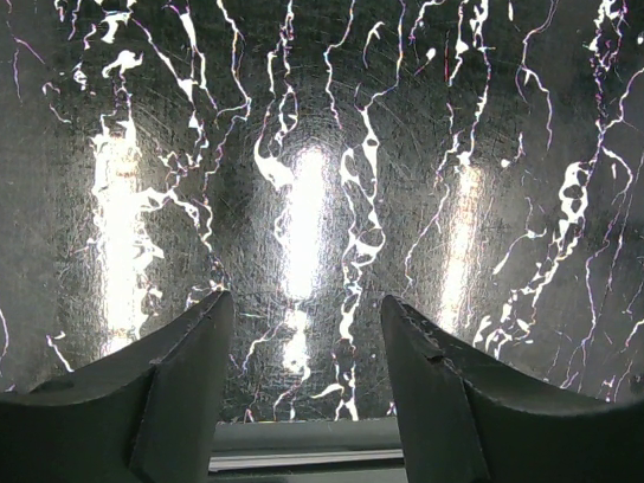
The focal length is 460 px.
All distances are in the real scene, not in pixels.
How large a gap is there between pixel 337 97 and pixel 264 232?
3.72 inches

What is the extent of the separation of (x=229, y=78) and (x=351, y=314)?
6.69 inches

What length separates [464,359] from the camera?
0.305ft

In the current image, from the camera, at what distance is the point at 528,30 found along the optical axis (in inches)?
11.81

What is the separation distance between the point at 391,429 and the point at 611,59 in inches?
12.05

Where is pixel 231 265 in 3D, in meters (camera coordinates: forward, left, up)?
(0.291, 0.057, -0.015)

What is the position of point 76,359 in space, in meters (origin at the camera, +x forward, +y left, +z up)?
(0.282, 0.154, -0.074)

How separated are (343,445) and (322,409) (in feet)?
0.129

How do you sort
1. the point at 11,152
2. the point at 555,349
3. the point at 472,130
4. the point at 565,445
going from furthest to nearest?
the point at 555,349 → the point at 472,130 → the point at 11,152 → the point at 565,445

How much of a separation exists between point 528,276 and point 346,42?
21.2 cm

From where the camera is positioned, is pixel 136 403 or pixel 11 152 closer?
pixel 136 403

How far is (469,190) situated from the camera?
12.47 inches

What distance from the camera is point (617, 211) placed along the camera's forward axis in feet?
1.142

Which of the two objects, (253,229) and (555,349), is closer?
(253,229)

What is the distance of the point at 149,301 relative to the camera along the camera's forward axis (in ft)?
0.933

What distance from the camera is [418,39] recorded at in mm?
285

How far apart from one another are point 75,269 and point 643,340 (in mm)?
435

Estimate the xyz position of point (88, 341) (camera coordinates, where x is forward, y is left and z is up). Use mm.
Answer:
(282, 145, -62)

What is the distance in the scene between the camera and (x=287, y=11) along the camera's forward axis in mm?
265

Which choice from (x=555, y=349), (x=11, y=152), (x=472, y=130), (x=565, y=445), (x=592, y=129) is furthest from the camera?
(x=555, y=349)

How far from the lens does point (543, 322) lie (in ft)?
1.171

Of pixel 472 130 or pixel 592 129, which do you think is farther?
pixel 592 129

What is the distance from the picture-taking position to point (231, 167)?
0.911 ft
